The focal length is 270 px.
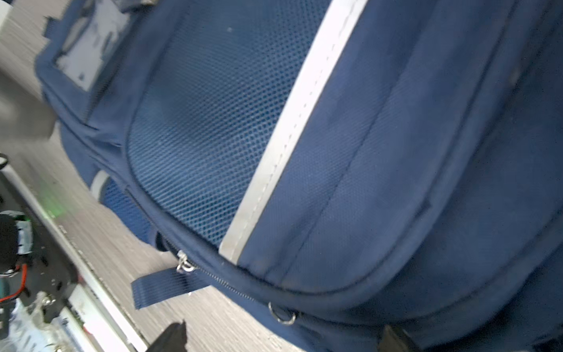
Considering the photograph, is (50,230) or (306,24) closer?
(306,24)

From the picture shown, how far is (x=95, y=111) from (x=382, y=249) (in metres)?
0.179

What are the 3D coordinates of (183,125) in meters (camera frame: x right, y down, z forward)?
(-0.042, -0.020, 0.118)

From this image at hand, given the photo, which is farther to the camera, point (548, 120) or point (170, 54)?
point (170, 54)

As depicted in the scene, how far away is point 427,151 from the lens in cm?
8.5

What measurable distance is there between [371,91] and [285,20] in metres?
0.042

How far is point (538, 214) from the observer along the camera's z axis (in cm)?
8.5

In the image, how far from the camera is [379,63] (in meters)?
0.089

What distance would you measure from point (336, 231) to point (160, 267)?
228 mm

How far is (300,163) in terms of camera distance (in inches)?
3.83

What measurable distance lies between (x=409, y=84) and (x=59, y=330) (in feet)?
1.313

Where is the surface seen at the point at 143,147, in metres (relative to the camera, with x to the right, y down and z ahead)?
(-0.065, -0.012, 0.128)

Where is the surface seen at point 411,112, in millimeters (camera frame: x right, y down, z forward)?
(43, -20, 87)

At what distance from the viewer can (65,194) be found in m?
0.325

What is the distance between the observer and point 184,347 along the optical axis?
92mm

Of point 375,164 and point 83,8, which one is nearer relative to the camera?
point 375,164

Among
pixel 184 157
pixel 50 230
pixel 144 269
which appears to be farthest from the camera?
pixel 50 230

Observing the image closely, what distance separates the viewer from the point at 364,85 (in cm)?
9.0

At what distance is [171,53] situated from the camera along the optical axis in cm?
13.4

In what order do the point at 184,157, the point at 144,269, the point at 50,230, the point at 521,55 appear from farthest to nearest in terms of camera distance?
the point at 50,230 > the point at 144,269 > the point at 184,157 > the point at 521,55

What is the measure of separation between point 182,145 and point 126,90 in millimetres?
70

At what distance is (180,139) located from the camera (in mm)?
118

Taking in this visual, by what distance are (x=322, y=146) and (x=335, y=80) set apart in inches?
0.84
